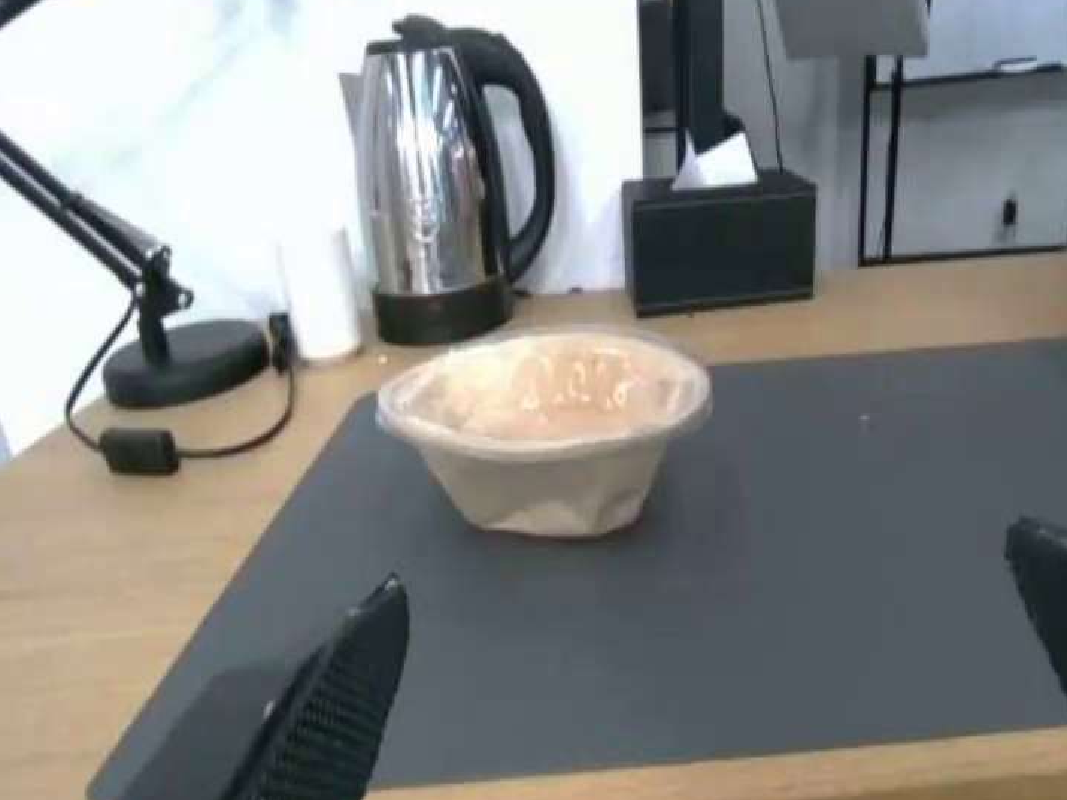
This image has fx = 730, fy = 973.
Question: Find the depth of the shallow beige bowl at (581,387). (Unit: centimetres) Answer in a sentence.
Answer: The shallow beige bowl at (581,387) appears at a camera distance of 48.7 centimetres.

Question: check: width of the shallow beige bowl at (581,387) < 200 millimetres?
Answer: Yes.

